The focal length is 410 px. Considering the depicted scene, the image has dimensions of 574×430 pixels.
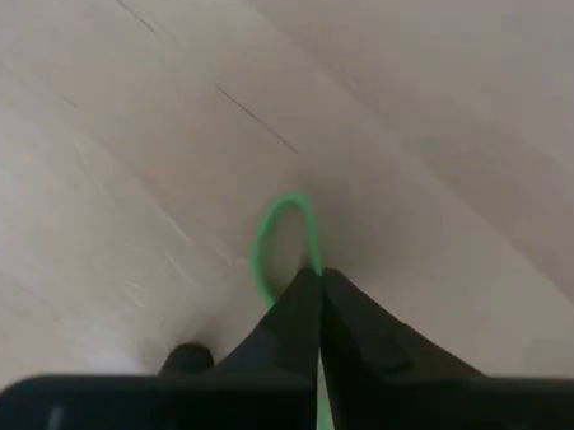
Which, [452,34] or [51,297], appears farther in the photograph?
[51,297]

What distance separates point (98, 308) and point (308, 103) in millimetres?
78

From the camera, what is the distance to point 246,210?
0.332 feet

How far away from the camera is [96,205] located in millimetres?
101

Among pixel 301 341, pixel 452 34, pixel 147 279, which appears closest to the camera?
pixel 301 341

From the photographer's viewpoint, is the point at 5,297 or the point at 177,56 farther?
the point at 5,297

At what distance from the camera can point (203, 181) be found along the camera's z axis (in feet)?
0.324

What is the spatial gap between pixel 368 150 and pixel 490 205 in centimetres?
3.3

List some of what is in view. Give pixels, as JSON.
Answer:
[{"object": "green rubber band", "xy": [281, 247]}]

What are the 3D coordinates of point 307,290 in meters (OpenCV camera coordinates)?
(0.004, 0.016, 0.086)

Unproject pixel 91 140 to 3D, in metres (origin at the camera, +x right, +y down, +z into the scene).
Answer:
(-0.046, -0.017, 0.096)

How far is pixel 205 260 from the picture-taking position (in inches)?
4.17

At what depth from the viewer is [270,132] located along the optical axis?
0.311ft

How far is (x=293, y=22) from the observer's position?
0.285 ft

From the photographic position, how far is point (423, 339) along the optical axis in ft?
0.220

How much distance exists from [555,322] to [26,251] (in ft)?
0.463

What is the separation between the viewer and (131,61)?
90mm

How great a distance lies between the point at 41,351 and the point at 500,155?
13.3 centimetres
